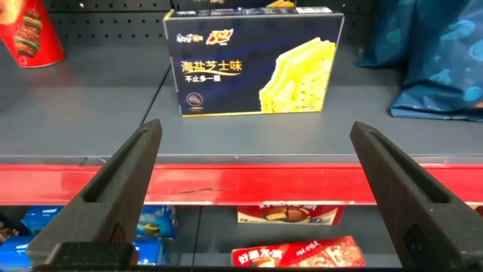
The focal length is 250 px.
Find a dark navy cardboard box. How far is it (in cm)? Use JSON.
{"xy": [252, 64], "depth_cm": 23.9}
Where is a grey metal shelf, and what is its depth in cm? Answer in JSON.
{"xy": [113, 128], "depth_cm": 26.3}
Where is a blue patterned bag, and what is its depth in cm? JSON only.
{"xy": [430, 60], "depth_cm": 25.3}
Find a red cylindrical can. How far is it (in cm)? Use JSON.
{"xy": [30, 34], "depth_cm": 34.7}
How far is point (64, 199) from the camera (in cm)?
24.2
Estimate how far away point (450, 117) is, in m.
0.258
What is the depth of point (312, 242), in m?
0.466
